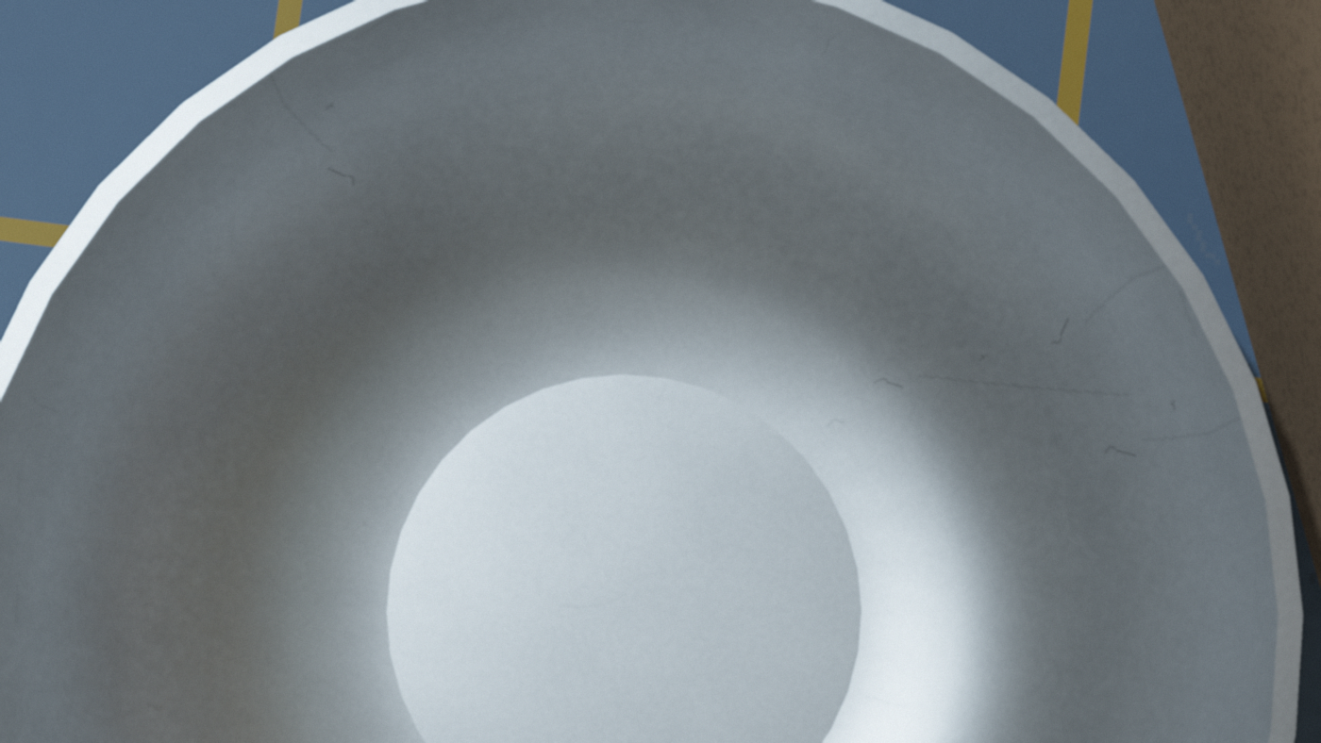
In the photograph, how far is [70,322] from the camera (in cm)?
31.0

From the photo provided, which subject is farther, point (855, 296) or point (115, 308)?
point (855, 296)

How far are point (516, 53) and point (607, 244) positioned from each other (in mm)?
34

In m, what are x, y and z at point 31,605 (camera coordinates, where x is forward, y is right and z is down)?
(0.315, -0.081, 0.030)

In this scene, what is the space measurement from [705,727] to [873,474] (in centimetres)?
4.2

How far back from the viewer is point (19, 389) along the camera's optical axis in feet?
1.000

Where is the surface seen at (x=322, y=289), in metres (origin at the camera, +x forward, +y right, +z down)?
(0.337, -0.046, -0.011)

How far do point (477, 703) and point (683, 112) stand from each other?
0.087m

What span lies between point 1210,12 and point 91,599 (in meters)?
0.168

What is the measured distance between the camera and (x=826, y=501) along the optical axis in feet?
1.134

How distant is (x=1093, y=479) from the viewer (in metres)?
0.330

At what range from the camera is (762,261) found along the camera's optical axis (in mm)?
343

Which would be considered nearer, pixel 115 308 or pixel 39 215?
pixel 115 308

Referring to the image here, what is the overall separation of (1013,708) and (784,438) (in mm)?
49

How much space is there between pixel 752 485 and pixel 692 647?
2.4cm

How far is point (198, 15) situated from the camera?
0.355 meters

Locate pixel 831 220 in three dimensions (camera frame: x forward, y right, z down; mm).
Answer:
(337, 23, -21)

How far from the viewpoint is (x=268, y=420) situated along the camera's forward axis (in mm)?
339

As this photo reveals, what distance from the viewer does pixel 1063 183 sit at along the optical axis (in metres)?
0.311

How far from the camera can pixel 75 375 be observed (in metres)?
0.315
